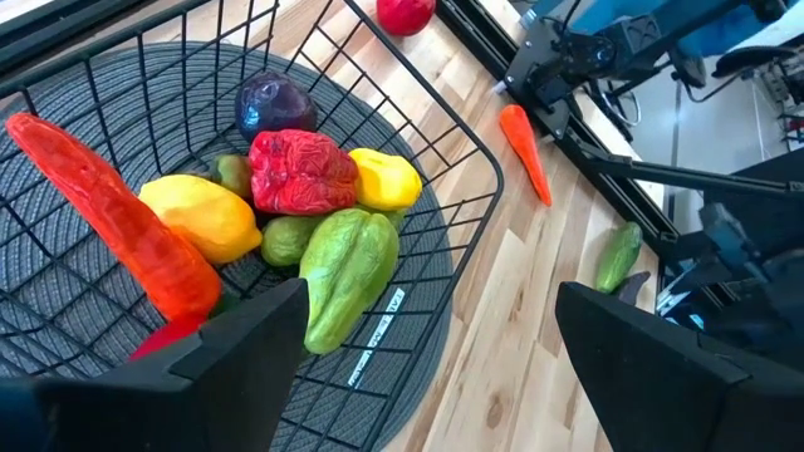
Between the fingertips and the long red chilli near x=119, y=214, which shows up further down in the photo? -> the fingertips
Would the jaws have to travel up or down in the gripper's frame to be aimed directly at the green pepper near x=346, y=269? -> down
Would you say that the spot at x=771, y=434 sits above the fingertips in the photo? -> nope
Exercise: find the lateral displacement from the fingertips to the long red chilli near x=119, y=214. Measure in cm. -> 15.7 left
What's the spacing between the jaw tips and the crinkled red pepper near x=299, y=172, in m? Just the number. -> 0.187
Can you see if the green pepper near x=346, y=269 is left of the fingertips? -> yep
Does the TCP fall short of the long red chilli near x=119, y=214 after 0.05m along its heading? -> yep
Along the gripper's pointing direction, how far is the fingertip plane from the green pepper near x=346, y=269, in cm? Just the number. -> 14.0
